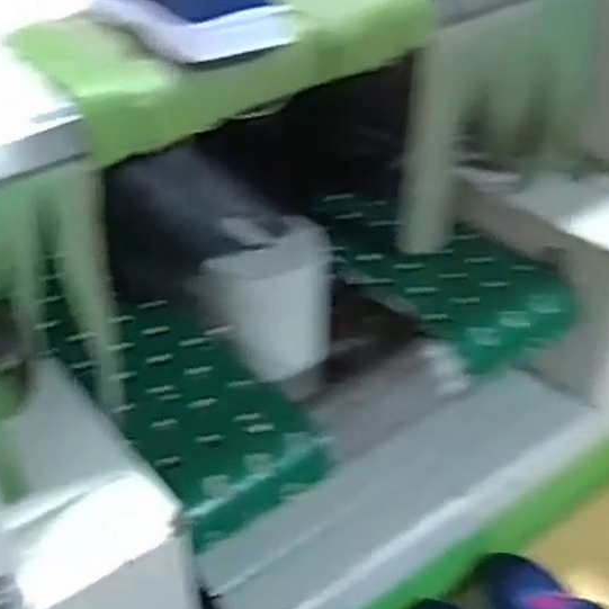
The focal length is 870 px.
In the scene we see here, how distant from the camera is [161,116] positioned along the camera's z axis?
1.719 feet

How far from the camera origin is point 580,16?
2.477ft

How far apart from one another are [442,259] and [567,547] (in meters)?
0.32

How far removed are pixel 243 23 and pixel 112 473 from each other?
0.967 ft

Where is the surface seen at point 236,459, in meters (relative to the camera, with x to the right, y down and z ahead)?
(-0.049, 0.111, 0.620)

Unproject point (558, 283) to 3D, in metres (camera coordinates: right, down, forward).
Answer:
(0.213, -0.018, 0.778)

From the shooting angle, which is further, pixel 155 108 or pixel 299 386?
pixel 299 386

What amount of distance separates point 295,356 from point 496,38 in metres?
0.31

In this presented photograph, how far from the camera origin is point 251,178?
88.5cm

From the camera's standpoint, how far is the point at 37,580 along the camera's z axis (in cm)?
47.4

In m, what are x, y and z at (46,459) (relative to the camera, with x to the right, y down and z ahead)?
(-0.167, 0.101, 0.544)

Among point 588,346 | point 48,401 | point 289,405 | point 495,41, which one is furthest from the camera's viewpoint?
point 588,346

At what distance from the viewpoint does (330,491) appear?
0.70 m

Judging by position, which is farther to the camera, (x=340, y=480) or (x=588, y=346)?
(x=588, y=346)

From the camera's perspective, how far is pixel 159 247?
85.0 centimetres

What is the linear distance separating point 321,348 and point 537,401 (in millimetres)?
203

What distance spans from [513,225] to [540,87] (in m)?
0.12

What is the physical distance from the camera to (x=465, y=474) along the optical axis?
0.78m

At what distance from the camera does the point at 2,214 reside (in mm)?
495

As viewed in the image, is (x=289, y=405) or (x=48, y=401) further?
(x=289, y=405)

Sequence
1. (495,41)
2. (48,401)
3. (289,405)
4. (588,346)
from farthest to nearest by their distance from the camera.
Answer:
(588,346) > (495,41) > (289,405) > (48,401)

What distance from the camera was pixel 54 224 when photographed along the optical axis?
1.717 feet

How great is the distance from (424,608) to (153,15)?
1.795ft
